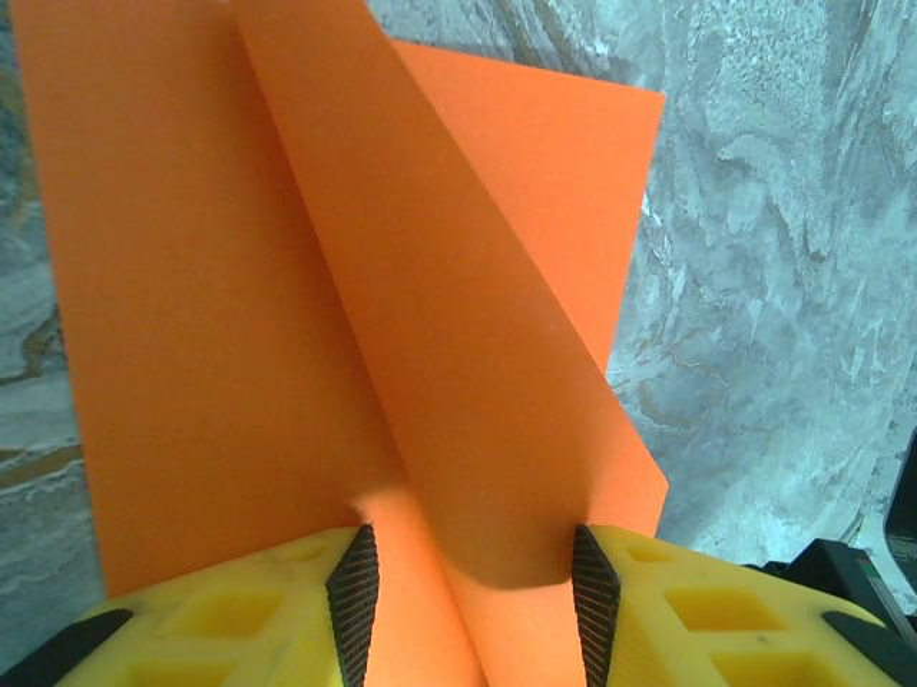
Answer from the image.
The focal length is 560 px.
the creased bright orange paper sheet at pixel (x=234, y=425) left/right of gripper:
left
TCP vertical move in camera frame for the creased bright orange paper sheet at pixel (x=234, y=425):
up
